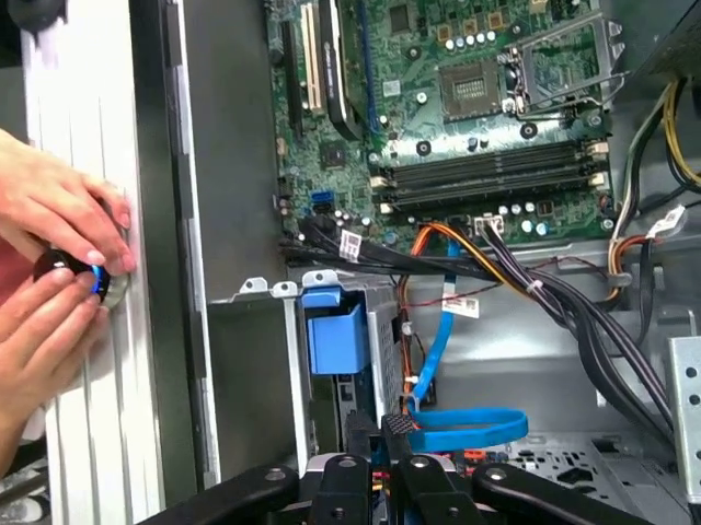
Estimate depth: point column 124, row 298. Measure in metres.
Approximately 0.428m.
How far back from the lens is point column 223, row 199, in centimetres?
The camera is 24.7cm from point column 223, row 199.
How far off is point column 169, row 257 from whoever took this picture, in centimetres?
Around 20.6cm.
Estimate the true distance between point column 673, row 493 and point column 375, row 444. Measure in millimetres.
It comes to 208mm.
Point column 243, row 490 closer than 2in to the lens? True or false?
false
